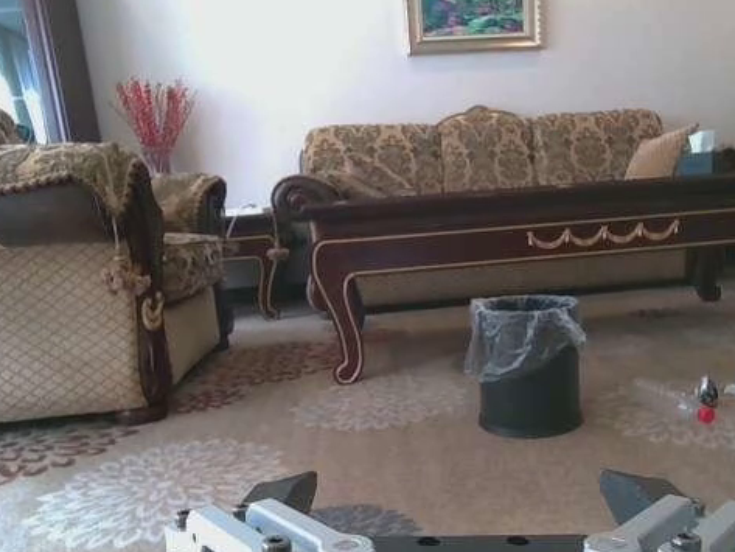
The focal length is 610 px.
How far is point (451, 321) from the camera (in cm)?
255.6
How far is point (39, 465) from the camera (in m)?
1.27
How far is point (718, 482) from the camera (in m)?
0.98
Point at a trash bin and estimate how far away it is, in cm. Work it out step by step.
Position in the image: (527, 338)
Edge pixels: (465, 363), (578, 368)
Size in the image = √((578 - 465)² + (368 - 363)²) = 113 px
True size ≈ 23.1 cm
Distance = focal length · true size / size in the image = 610 · 23.1 / 113 = 124.7 cm
